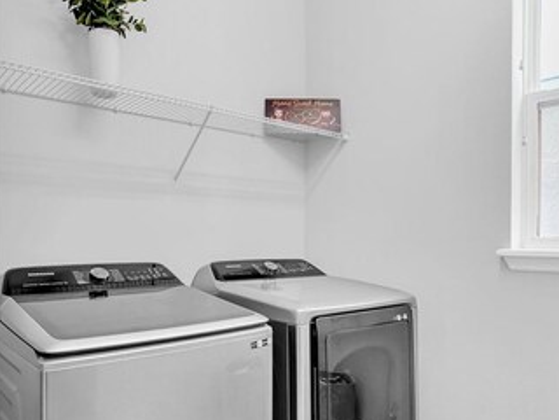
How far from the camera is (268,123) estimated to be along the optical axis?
2202 mm

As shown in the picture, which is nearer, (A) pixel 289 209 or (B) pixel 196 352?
(B) pixel 196 352

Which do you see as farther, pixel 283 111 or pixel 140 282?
pixel 283 111

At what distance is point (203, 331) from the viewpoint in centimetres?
129

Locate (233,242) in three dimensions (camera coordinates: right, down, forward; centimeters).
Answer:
(-24, 17, 234)

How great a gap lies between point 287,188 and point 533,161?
45.5 inches

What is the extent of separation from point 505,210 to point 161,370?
1458mm

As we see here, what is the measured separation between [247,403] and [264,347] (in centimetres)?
17

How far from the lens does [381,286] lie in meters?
2.27

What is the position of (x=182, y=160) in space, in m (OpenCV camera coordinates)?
(-0.45, -0.22, 2.18)

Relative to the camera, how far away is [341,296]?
5.86 ft

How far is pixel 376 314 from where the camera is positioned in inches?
70.7

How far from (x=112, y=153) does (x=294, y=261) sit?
1.04 metres

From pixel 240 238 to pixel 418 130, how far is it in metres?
0.96

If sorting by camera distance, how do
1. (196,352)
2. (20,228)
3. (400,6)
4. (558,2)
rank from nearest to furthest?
(196,352) < (20,228) < (558,2) < (400,6)

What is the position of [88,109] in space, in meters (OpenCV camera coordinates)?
(-0.77, -0.40, 1.90)

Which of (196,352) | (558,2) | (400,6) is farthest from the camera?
(400,6)

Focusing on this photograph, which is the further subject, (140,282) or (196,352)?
(140,282)

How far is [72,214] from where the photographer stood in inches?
71.5

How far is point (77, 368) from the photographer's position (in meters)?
1.04

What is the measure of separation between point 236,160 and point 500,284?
1293 millimetres

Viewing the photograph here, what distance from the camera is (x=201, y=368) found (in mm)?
1262

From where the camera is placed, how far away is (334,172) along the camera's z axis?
8.38 feet
